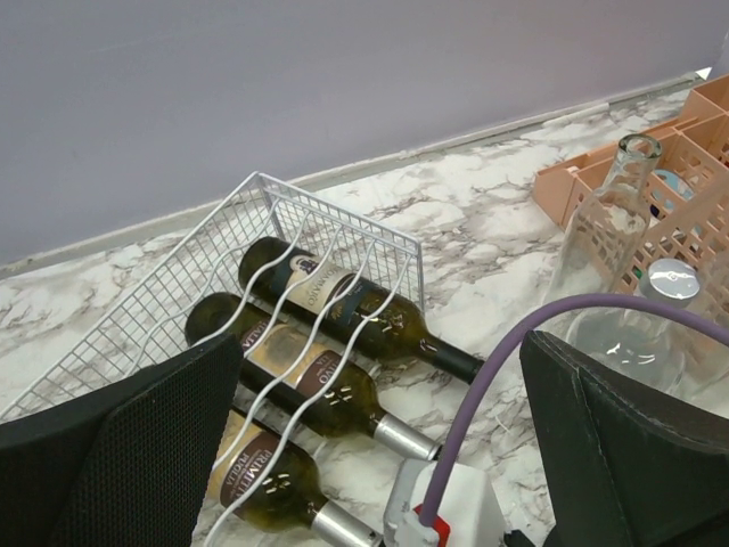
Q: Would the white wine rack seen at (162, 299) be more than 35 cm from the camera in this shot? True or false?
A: true
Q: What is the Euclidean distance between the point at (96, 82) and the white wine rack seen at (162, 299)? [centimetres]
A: around 25.5 cm
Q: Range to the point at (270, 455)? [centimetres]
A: around 42.3 cm
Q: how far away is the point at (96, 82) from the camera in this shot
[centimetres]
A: around 56.8 cm
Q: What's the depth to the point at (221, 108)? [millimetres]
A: around 628 mm
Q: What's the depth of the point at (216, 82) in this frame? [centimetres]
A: around 60.2 cm
